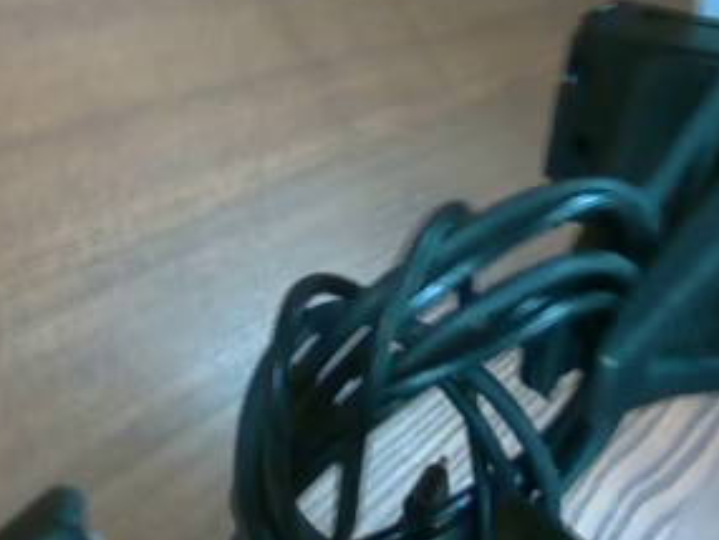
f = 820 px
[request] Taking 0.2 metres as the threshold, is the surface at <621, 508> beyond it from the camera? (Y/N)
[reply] Y
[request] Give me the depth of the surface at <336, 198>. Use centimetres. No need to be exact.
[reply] Its depth is about 42 centimetres.
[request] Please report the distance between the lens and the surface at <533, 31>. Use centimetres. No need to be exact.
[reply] Somewhere near 62 centimetres.
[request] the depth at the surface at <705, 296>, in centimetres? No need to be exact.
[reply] 15 centimetres.
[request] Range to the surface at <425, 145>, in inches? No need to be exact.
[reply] Depth: 19 inches.
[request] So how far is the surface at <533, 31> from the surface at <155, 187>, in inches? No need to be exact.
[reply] roughly 15 inches
